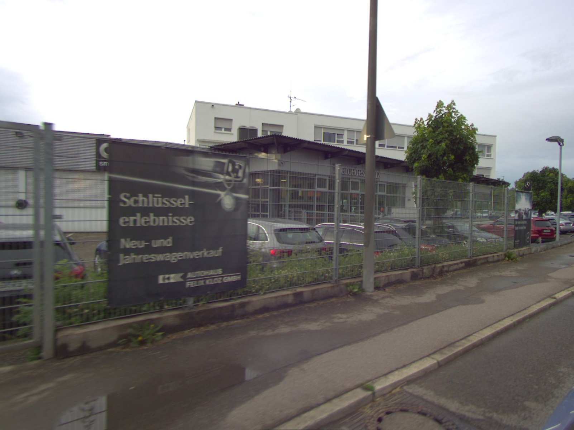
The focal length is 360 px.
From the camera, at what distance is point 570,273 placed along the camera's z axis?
8297mm

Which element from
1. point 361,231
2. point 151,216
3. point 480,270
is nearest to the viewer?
point 151,216

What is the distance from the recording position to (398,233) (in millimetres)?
6861

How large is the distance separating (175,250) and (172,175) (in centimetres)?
83

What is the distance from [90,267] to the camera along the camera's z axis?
3835mm

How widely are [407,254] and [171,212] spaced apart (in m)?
5.21

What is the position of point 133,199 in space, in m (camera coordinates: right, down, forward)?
(-1.65, -0.16, 3.90)

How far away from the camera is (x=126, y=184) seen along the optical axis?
385 centimetres

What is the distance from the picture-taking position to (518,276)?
766 centimetres

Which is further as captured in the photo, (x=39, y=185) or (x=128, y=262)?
(x=128, y=262)

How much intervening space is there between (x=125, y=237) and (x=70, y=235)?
1.66 feet

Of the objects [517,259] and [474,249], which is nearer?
[474,249]

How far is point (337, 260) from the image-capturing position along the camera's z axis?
5.87m

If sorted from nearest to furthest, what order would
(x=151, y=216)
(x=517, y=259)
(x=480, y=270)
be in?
(x=151, y=216), (x=480, y=270), (x=517, y=259)

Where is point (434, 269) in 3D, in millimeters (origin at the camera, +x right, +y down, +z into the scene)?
(3208, 1140, 7606)

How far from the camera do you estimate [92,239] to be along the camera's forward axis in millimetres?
3707

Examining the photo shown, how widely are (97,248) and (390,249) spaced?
5727 millimetres

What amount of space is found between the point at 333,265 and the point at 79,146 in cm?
1636

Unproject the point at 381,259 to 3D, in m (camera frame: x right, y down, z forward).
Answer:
(1.80, 0.82, 6.72)

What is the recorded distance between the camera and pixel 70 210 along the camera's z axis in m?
3.54

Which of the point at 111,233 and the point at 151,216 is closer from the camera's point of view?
the point at 111,233

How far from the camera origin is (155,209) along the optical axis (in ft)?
13.2

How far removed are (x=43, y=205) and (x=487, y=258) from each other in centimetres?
981
